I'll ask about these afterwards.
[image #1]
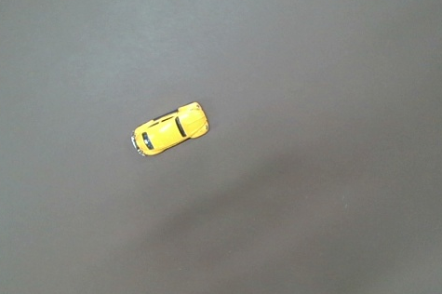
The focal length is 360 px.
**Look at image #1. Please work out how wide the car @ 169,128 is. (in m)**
around 0.046 metres

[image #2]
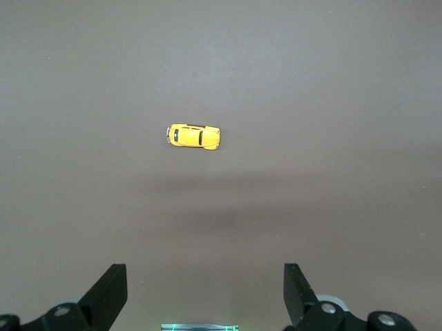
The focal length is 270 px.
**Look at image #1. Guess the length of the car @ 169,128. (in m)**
around 0.110 metres

